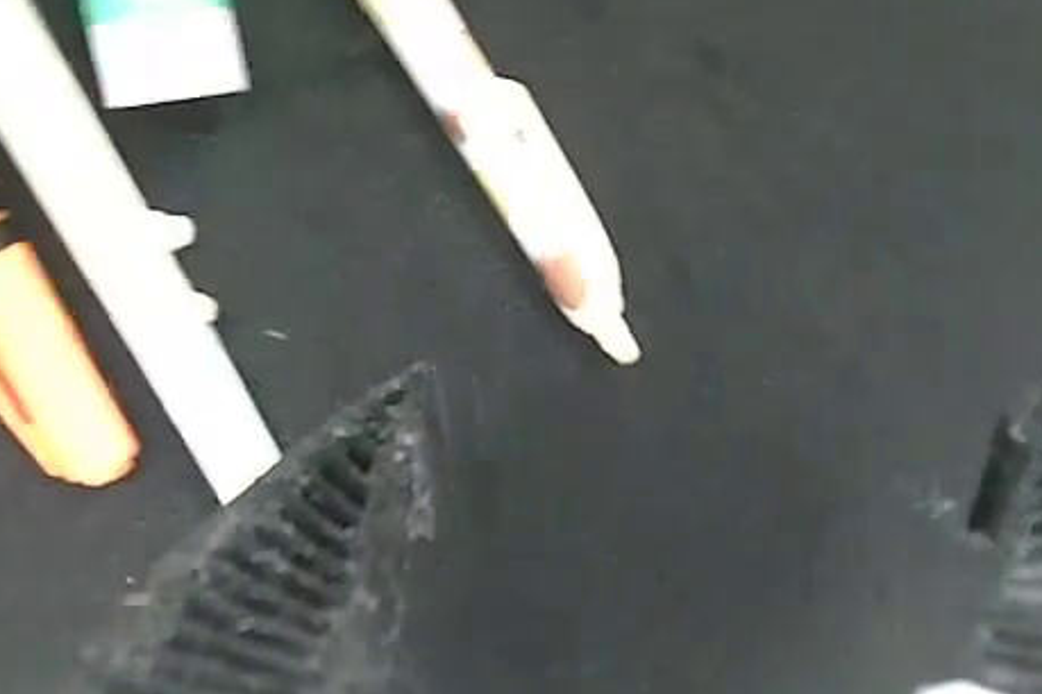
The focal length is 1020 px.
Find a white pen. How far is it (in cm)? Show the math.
Position in the image: (46, 146)
Edges: (27, 186), (108, 136)
Apparent size = sqrt((108 - 27)**2 + (186 - 136)**2) = 95 px
Physical size ~ 1.5 cm
Distance from the camera = focal length * physical size / apparent size = 1020 * 1.5 / 95 = 16.1 cm
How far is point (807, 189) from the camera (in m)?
0.22
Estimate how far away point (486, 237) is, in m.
0.19
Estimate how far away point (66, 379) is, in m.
0.17
